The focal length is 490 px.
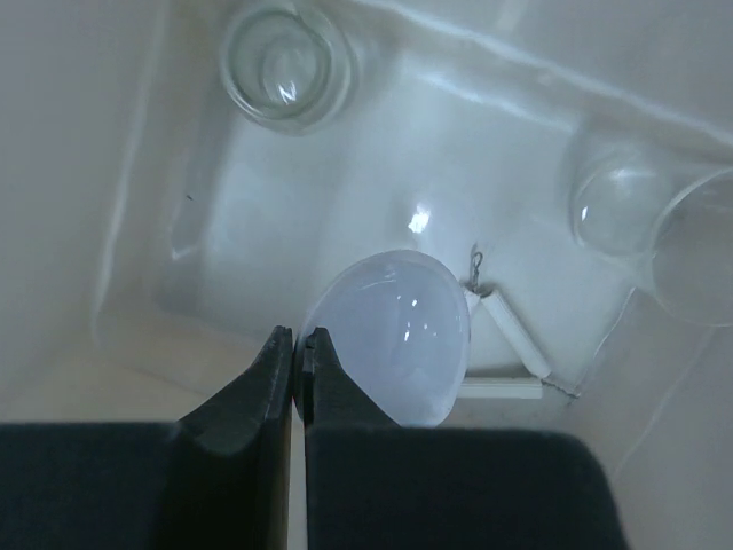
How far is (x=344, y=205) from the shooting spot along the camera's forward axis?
0.786ft

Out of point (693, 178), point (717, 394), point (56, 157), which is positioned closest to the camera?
point (56, 157)

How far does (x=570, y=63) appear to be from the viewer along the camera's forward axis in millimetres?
222

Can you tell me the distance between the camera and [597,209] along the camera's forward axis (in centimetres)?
24.2

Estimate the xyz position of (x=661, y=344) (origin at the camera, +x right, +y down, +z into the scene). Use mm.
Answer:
(138, 33, 243)

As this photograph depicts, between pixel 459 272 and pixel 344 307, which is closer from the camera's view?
pixel 344 307

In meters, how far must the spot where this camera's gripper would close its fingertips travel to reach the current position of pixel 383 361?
0.026

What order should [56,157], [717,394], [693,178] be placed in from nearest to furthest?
[56,157], [717,394], [693,178]

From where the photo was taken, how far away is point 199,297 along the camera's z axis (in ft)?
0.827

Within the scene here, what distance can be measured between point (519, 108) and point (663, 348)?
0.131 meters

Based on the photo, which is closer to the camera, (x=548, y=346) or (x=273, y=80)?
(x=273, y=80)

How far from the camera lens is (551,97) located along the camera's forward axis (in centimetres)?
22.7

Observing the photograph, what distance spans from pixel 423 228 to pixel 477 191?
0.099 feet

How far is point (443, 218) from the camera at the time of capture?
24.1 centimetres

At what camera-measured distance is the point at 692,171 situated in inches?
9.34

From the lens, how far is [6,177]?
0.129 metres

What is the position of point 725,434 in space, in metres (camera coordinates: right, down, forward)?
(0.141, 0.063, 0.206)

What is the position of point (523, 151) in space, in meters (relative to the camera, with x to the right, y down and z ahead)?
(0.072, -0.057, 0.232)

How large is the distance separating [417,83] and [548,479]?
8.46 inches

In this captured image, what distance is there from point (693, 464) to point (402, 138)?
187 millimetres

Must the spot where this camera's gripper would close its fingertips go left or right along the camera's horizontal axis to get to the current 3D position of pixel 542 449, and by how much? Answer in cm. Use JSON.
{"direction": "right", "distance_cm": 3.1}

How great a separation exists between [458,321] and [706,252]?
5.36 inches

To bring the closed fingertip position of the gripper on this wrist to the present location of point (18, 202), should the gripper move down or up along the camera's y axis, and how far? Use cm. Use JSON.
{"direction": "up", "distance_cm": 4.0}

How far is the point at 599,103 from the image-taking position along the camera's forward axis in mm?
228

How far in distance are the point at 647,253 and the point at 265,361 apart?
0.212 m

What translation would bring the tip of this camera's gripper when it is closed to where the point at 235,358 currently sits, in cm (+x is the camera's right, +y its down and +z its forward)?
(-5.3, 2.7, 11.7)

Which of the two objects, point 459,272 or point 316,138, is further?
point 459,272
